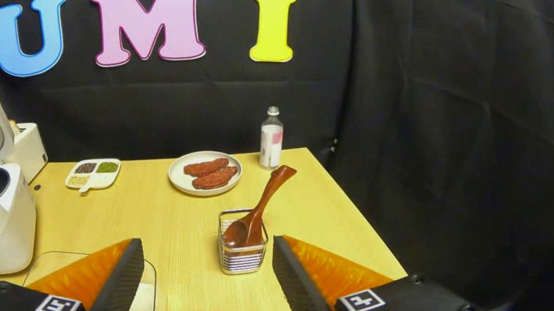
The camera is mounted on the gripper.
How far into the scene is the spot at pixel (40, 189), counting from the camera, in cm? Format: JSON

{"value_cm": 51.9}

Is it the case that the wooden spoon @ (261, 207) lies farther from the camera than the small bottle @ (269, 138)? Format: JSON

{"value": false}

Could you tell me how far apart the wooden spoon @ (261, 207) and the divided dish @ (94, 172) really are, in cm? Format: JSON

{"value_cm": 54.1}

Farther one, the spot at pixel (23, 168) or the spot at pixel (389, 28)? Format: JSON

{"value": "spot at pixel (389, 28)"}

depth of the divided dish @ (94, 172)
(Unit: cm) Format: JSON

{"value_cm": 63.3}

